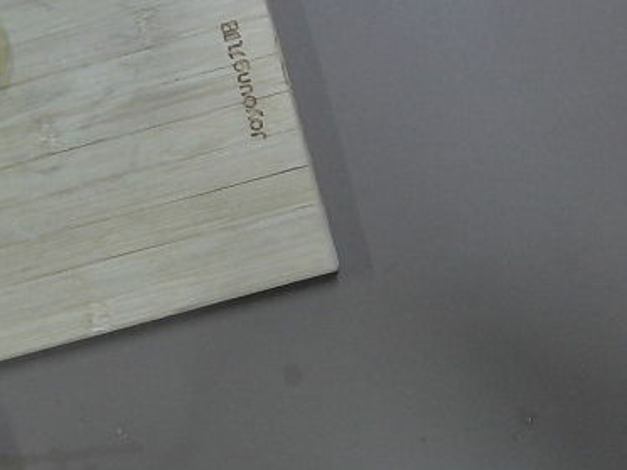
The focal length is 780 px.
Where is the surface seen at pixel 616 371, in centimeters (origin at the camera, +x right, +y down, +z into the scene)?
(18.0, 8.1, 45.6)

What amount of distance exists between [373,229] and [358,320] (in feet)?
0.18

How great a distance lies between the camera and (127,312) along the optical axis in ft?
1.53

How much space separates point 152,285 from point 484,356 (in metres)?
0.20

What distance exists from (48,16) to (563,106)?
1.002 ft

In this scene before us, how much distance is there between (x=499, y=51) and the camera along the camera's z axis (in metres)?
0.45

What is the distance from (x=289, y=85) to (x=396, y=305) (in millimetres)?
146

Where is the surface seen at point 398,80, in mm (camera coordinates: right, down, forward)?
(50, -92, 456)

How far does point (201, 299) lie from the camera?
0.46m

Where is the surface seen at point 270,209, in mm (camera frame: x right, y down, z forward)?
(-25, -15, 453)

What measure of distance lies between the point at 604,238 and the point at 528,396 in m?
0.10

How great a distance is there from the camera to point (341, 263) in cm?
46.8

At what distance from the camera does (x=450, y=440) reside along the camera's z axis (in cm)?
47.0

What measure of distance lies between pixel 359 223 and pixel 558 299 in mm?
126

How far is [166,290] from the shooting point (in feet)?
1.52

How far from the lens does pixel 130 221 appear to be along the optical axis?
46.2 centimetres

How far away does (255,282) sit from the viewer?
18.04 inches

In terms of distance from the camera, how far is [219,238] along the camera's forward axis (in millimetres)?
458
